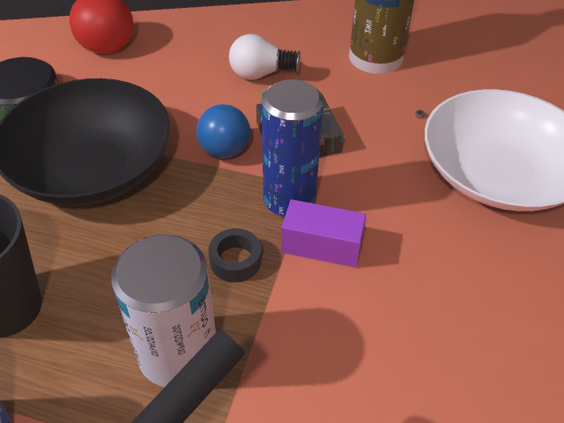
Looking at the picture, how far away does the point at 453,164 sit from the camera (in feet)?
2.214

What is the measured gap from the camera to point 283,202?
609 millimetres

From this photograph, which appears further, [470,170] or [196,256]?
[470,170]

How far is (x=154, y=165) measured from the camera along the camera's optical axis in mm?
619

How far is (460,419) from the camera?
0.498m

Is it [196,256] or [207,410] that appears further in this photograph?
[207,410]

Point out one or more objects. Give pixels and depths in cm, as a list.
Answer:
- box (322,233): 57.0 cm
- bowl (83,141): 69.3 cm

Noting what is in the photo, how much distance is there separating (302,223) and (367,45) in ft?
0.950

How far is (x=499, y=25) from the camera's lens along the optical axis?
85.7cm

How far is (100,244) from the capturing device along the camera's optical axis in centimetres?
60.6

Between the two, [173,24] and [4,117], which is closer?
[4,117]

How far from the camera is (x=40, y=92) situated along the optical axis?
677 mm

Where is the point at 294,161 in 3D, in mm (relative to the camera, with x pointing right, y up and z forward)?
(11, 44, 567)

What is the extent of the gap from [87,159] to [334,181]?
10.32 inches

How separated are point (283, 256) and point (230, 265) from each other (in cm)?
5.7

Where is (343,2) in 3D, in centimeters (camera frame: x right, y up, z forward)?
(8.6, 29.3, 89.1)

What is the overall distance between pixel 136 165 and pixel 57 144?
0.305 ft

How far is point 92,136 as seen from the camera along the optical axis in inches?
27.48
